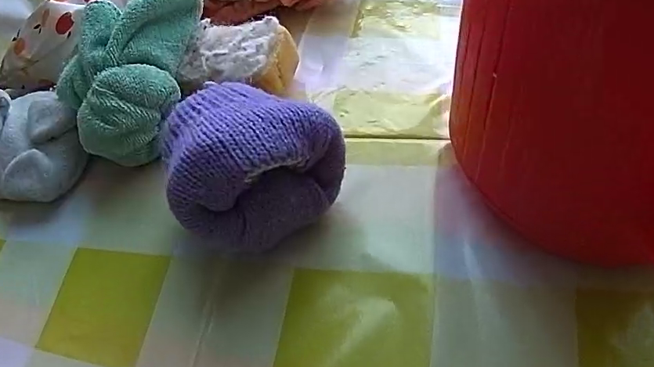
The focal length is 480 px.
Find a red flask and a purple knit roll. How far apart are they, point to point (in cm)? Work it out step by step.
Red flask: at (640, 48), depth ≈ 9.7 cm
Purple knit roll: at (258, 164), depth ≈ 15.3 cm
Offset across the image ≈ 10.6 cm
Depth offset = 15.3 - 9.7 = 5.6 cm
Distance = √(offset across the image² + depth offset²) = √(10.6² + 5.6²) = 12.0 cm
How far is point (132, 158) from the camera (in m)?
0.223
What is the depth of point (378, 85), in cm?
24.8
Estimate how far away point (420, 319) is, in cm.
17.2
